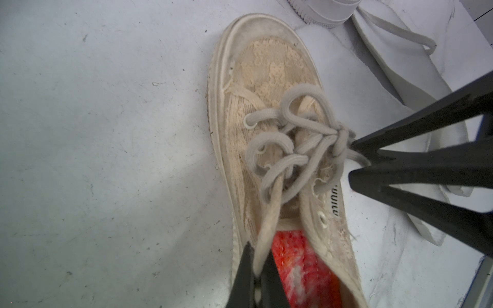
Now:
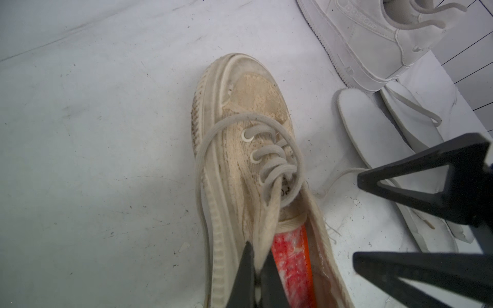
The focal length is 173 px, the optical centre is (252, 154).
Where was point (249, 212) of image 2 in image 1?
moved
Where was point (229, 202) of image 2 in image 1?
moved
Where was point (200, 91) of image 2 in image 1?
moved
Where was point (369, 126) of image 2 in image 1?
[338, 75]
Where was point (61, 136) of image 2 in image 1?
out of view
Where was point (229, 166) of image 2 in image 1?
moved
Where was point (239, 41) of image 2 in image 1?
out of view
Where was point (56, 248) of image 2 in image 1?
out of view
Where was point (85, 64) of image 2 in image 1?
out of view
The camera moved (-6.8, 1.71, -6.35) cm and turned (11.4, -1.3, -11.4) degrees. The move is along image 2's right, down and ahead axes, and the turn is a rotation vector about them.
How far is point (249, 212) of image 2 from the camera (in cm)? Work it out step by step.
In image 1: it moved, so can't triangulate
Estimated depth ≈ 9.5 cm
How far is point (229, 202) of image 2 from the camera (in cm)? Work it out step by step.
In image 1: it moved, so can't triangulate
Estimated depth ≈ 9.9 cm
